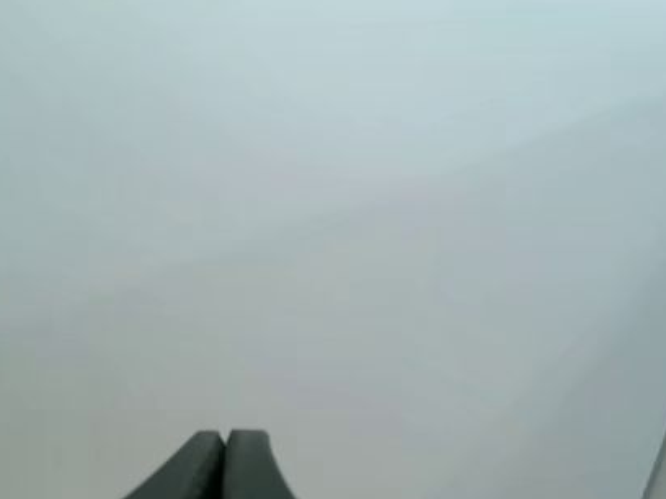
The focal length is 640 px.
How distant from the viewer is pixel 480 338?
52.4 centimetres

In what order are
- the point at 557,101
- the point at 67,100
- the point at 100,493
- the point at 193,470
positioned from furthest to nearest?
the point at 557,101 > the point at 100,493 > the point at 67,100 > the point at 193,470

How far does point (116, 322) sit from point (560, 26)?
41.0 cm

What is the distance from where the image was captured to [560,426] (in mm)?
547

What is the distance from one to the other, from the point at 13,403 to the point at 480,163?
1.320ft

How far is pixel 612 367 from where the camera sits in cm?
55.2

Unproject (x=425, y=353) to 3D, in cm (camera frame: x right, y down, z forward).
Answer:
(7.5, 8.5, 51.5)

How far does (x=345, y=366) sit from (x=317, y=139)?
0.18 metres

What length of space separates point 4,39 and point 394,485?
44.8 centimetres

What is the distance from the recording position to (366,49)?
481 mm

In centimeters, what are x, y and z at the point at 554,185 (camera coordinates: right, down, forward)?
(17.8, -5.1, 52.2)

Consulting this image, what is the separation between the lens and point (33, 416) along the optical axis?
0.46 meters

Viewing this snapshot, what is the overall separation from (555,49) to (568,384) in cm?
27.5

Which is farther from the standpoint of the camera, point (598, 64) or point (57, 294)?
point (598, 64)

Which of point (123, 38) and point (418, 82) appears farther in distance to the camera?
point (418, 82)

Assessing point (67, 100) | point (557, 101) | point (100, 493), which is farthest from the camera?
point (557, 101)

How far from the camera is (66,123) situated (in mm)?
440

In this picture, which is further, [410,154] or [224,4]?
[410,154]

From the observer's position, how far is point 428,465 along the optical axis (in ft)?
1.73

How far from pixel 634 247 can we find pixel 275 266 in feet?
1.00

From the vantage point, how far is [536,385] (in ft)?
1.77

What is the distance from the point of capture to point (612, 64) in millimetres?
521

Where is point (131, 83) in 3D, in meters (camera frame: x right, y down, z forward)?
(-0.143, -0.117, 0.446)
